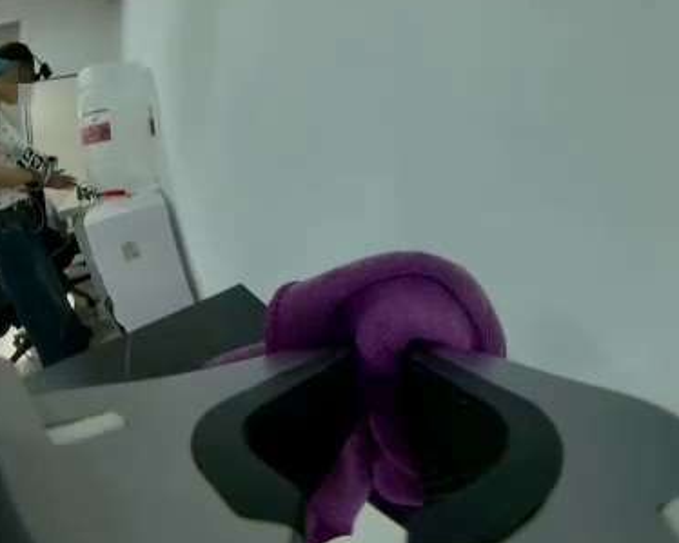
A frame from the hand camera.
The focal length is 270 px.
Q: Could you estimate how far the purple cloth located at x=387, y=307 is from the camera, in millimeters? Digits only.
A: 105
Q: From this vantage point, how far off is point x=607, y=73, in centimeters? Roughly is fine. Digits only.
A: 7
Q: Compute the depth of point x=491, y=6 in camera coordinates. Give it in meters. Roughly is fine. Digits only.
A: 0.09
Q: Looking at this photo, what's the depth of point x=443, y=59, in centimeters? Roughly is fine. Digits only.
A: 12
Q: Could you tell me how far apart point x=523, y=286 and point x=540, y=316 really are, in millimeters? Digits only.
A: 24
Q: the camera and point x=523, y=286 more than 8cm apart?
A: Yes
